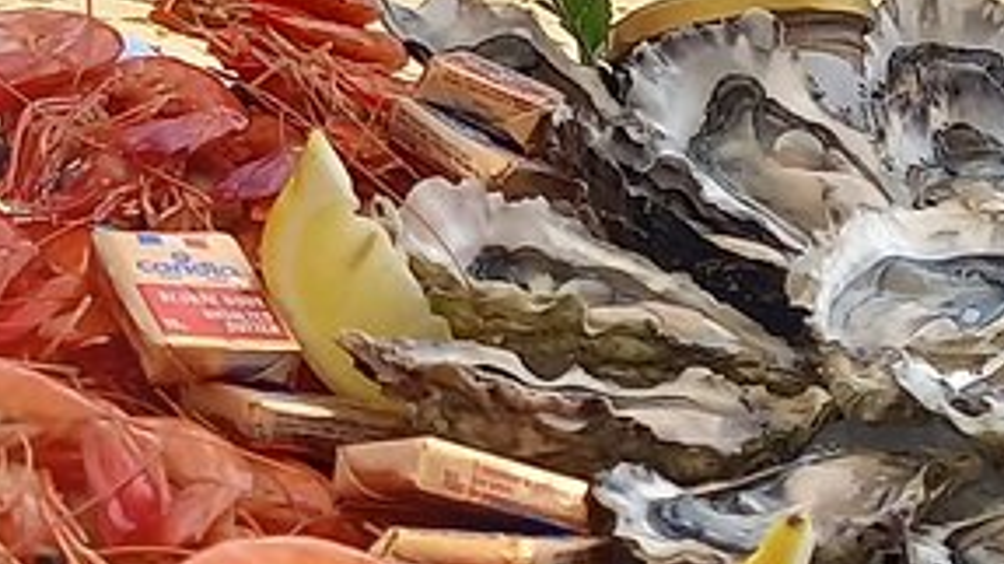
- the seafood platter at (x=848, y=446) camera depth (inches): 29.1
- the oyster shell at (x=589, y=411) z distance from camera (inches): 28.4
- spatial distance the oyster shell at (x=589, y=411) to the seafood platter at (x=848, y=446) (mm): 53
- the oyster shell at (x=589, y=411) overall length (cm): 8.8
